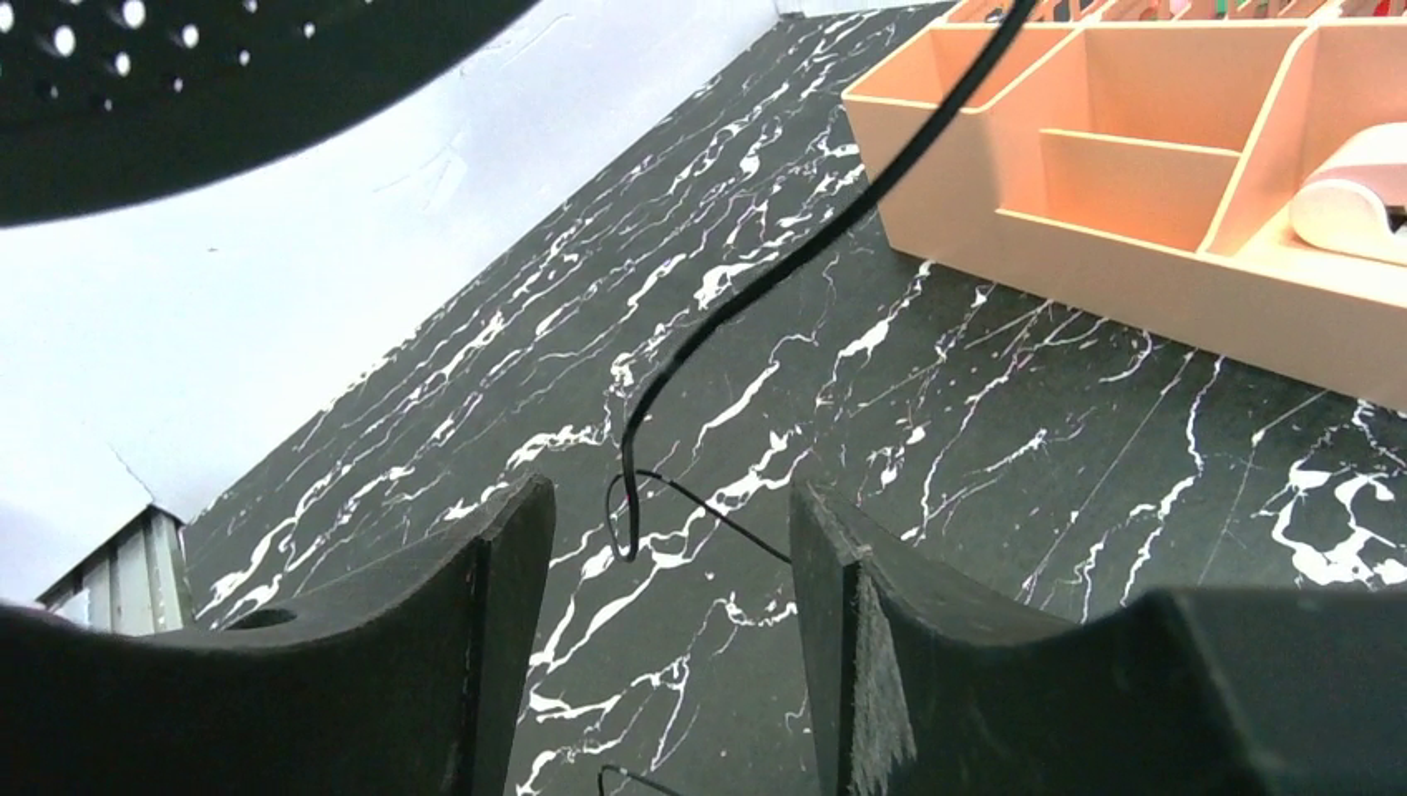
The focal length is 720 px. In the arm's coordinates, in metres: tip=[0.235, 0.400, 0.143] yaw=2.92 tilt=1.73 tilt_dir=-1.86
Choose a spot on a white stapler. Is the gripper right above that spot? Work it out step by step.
White stapler: at (1346, 206)
Going straight down, the gripper lands at: (851, 740)
Error right in the image ≈ 0.199 m
Error up in the image ≈ 0.110 m
Image right, in the arm's axes = (cos(yaw), sin(yaw)) = (cos(2.92), sin(2.92)) = (-0.976, 0.220)
Image up, in the arm's axes = (-sin(yaw), cos(yaw)) = (-0.220, -0.976)
Move = error right × image right + error up × image up = 0.199 × (-0.976, 0.220) + 0.110 × (-0.220, -0.976) = (-0.218, -0.064) m
Target = tip + move = (0.235, 0.400) + (-0.218, -0.064) = (0.017, 0.336) m
Distance to move = √((-0.218)² + (-0.064)²) = 0.227 m
Lined up (within 0.02 m)? 0.227 ≥ 0.02, so no
